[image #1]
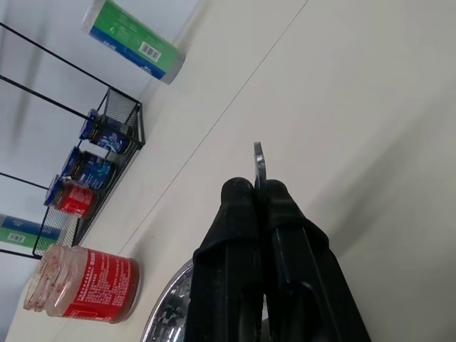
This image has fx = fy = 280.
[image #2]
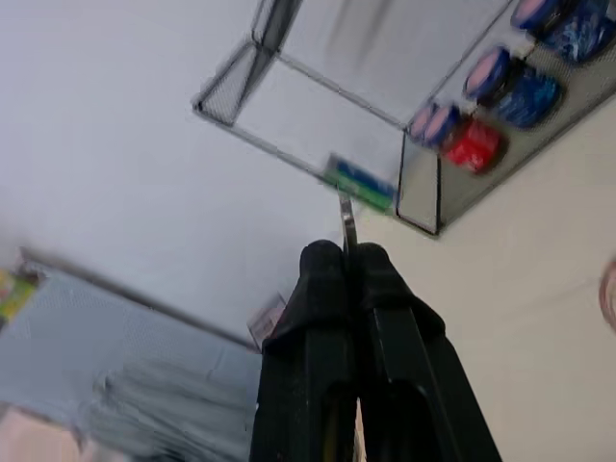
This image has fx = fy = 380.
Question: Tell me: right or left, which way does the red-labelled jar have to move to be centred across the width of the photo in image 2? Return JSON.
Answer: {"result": "left"}

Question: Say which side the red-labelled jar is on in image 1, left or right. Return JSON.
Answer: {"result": "left"}

